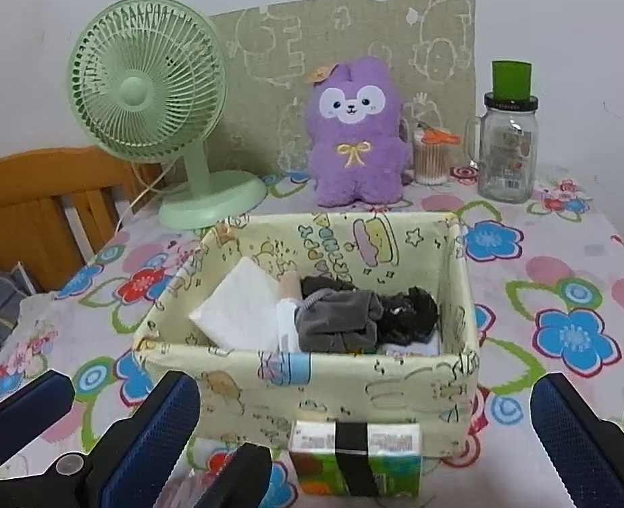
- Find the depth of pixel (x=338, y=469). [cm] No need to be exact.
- approximately 21 centimetres
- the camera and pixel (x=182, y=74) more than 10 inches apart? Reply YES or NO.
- YES
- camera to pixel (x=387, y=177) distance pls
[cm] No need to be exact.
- approximately 53 centimetres
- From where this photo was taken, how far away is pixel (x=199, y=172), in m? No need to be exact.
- approximately 0.60 metres
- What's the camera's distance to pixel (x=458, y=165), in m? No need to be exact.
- approximately 0.57 metres
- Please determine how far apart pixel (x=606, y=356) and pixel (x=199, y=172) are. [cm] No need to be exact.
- approximately 56 centimetres
